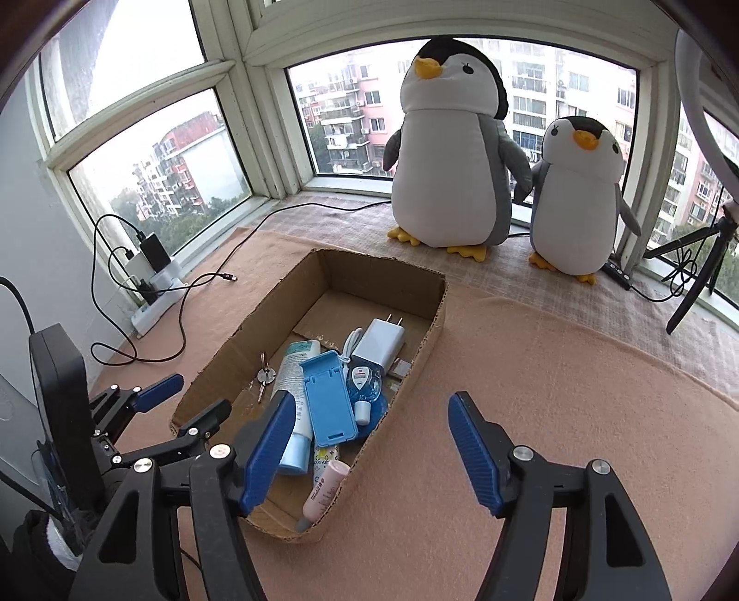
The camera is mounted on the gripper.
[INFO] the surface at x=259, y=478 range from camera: 7.2 centimetres.
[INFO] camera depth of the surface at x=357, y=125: 46.9 centimetres.
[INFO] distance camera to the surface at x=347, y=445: 22.9 centimetres.
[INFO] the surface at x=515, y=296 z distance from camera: 31.5 centimetres.
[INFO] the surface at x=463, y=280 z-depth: 34.6 centimetres.
